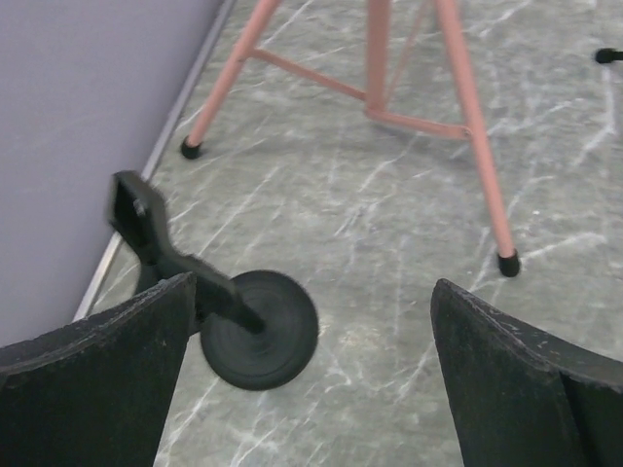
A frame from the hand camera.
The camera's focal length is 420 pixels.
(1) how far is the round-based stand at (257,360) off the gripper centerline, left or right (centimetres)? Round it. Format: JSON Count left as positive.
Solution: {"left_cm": 6}
